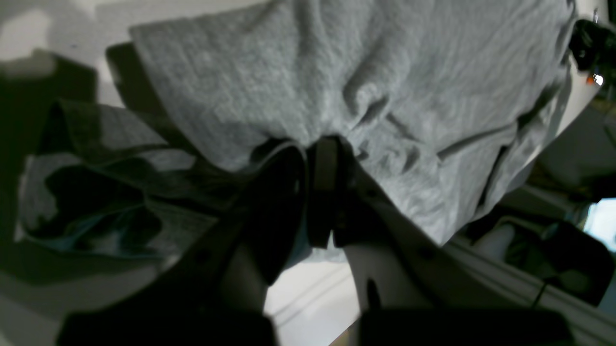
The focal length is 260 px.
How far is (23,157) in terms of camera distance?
4.33 inches

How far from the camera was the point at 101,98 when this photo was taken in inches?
4.62

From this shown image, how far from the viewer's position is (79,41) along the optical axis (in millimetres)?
112

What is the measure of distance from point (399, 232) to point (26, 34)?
0.166m

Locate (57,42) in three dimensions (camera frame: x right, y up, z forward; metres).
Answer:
(-0.111, 0.058, 0.111)

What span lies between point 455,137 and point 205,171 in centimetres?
28.5

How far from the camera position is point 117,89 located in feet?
0.390

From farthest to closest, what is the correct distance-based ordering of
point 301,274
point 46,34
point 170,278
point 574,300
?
point 574,300 > point 301,274 > point 46,34 > point 170,278

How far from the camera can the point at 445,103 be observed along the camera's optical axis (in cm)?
26.8

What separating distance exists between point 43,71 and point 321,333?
297mm

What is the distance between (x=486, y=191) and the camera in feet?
1.356

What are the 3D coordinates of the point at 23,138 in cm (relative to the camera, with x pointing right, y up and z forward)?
(-12.3, 1.6, 10.9)

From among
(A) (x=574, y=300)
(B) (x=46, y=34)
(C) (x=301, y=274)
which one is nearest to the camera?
(B) (x=46, y=34)

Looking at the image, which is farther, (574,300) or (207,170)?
(574,300)

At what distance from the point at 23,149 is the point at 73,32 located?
0.055m

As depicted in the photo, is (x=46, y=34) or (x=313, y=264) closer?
(x=46, y=34)

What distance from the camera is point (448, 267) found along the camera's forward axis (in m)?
0.062

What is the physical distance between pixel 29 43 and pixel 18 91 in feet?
0.069

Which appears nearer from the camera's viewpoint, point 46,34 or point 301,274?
point 46,34

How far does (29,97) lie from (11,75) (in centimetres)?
1.2

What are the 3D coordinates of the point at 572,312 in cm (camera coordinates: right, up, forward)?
(32.0, -16.9, 31.5)

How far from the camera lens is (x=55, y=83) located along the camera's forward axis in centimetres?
10.9

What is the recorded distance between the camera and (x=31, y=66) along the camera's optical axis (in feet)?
0.359
